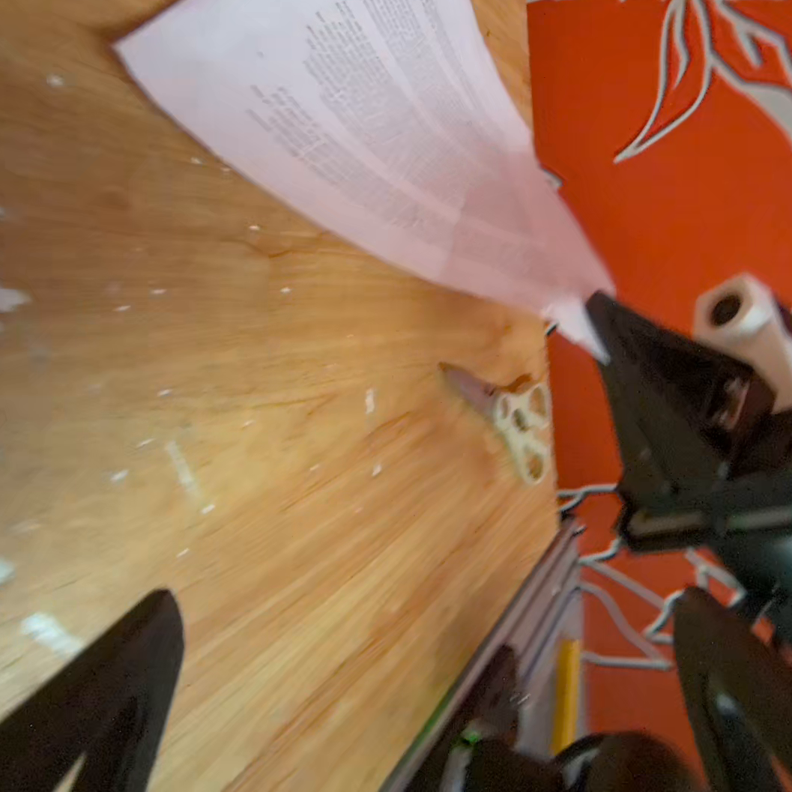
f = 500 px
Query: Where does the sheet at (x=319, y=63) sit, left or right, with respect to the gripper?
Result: left
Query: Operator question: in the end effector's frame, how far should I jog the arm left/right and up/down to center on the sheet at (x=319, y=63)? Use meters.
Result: left 0.046, up 0.084
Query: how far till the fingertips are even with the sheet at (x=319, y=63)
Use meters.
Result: 0.205
